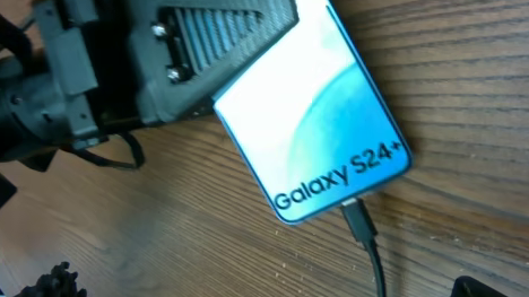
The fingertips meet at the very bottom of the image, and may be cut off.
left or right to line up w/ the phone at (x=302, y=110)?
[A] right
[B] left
[A] right

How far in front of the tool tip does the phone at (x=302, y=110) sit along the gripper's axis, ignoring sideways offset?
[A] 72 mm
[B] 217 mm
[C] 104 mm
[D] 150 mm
[C] 104 mm

